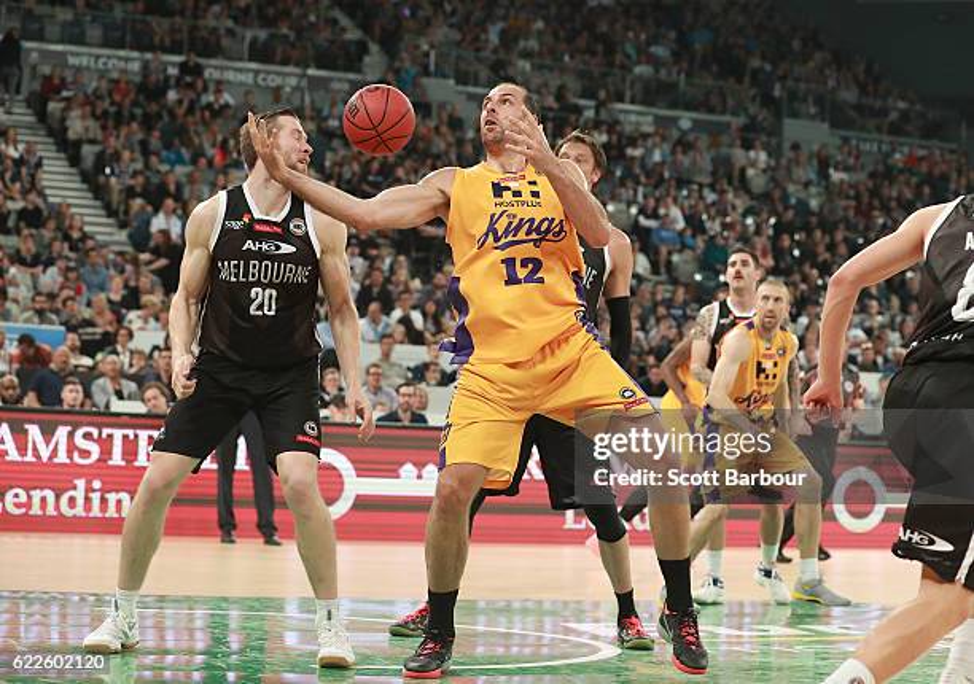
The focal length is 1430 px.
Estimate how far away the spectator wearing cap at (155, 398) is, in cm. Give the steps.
Edge pixels: (155, 381), (155, 414)
True span ≈ 33.9 cm
Span in pixels = 414 - 381 = 33 px
Depth = focal length · true span / span in pixels = 1430 · 33.9 / 33 = 1469.0 cm
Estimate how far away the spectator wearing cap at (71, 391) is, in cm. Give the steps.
Edge pixels: (72, 376), (72, 409)
True span ≈ 33.6 cm
Span in pixels = 409 - 376 = 33 px
Depth = focal length · true span / span in pixels = 1430 · 33.6 / 33 = 1456.0 cm
